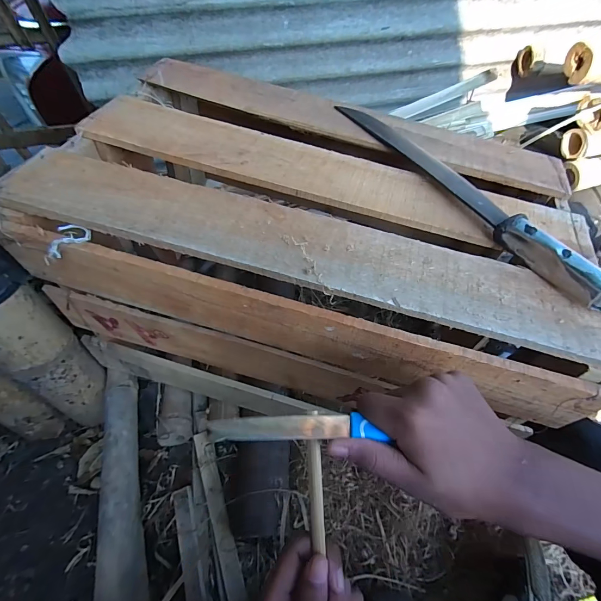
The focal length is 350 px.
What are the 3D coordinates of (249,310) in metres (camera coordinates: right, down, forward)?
(-0.045, 0.009, 0.333)

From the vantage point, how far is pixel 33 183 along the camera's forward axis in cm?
34.6

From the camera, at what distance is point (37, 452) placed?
612 millimetres

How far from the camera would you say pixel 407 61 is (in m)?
0.859

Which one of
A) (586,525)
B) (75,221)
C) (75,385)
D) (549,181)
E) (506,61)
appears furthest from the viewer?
(506,61)

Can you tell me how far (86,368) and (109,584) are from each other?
0.279 meters

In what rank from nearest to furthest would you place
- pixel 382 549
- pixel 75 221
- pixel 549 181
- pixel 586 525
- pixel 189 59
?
pixel 586 525 → pixel 75 221 → pixel 549 181 → pixel 382 549 → pixel 189 59

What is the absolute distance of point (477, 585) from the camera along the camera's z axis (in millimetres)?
466

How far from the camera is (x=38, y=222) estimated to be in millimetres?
338

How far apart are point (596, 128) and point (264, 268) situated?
0.749m

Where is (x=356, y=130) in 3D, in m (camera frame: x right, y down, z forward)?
(0.075, -0.221, 0.439)

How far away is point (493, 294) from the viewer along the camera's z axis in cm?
30.2

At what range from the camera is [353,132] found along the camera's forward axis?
1.439 feet

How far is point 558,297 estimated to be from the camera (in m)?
0.304

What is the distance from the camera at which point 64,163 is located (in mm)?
369

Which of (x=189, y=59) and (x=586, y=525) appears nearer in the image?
(x=586, y=525)

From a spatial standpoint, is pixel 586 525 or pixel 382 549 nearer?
pixel 586 525

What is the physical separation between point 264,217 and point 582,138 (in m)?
0.715

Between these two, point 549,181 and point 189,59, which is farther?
point 189,59

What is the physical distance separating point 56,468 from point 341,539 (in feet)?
1.523

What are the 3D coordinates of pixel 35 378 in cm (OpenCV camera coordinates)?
(-34.7, 10.2, 49.4)

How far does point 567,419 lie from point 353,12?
2.954 feet

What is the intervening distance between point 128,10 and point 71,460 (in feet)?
2.796
